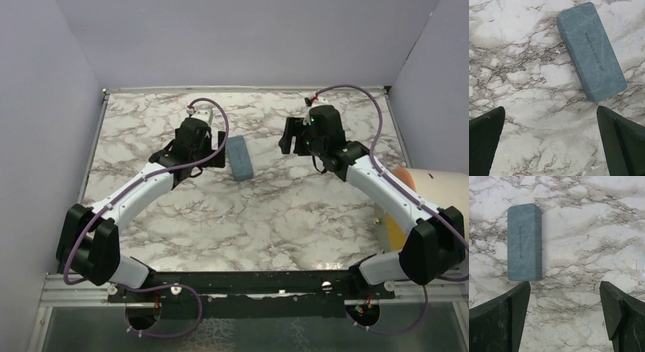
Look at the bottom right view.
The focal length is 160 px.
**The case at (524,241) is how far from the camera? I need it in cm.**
33.4

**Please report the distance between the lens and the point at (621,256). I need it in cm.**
30.1

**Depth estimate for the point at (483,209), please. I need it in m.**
0.420

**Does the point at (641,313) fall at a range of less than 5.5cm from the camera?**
no

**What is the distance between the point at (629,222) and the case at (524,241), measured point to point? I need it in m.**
0.214

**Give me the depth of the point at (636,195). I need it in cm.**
30.0

